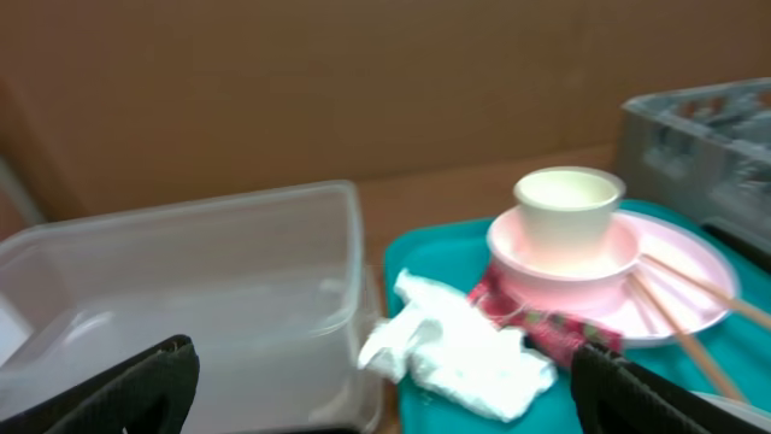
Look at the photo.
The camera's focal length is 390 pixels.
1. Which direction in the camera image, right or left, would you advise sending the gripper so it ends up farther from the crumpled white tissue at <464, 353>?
left
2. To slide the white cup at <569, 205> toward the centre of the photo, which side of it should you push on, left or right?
right
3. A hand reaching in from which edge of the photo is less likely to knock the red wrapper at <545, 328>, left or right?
left
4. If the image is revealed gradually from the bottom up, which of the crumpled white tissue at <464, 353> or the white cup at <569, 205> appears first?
the crumpled white tissue
